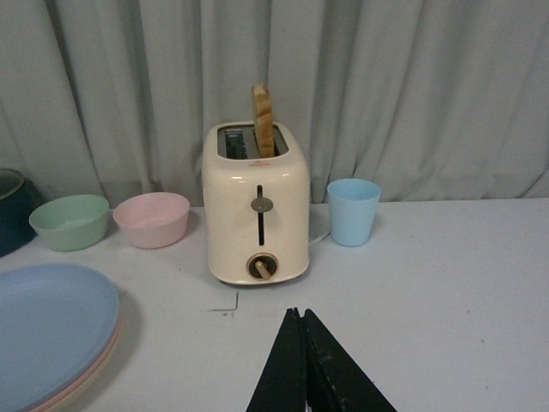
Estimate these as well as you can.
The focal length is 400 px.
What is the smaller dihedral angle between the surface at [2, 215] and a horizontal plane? About 89°.
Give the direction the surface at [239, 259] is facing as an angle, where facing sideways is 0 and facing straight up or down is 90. About 3°.
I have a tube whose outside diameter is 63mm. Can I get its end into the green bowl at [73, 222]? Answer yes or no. Yes.
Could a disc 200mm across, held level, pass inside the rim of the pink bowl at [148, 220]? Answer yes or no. No.
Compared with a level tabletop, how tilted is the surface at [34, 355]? About 2°.
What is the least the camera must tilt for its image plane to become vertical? About 27°.
